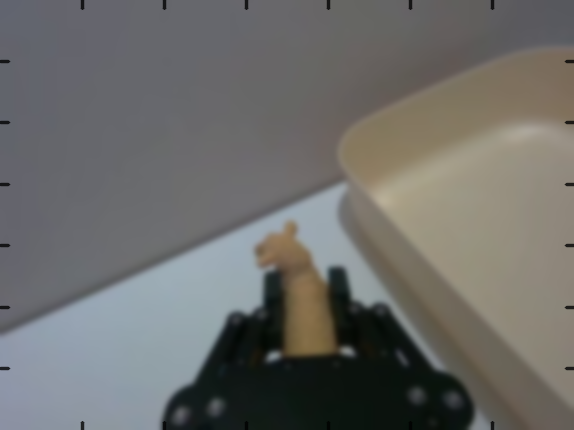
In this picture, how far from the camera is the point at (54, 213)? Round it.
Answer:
0.28 meters
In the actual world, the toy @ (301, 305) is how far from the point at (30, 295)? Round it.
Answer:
0.29 meters
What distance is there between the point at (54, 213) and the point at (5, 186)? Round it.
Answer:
0.04 meters
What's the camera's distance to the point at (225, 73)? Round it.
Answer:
0.26 meters
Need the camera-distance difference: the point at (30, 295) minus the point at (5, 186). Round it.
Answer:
0.06 meters
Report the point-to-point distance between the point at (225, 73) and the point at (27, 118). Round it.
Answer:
0.14 meters
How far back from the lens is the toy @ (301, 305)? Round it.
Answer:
0.16 meters
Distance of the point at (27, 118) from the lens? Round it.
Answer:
0.23 meters
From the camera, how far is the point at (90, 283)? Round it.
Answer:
0.33 meters
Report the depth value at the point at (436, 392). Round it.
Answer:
0.11 meters
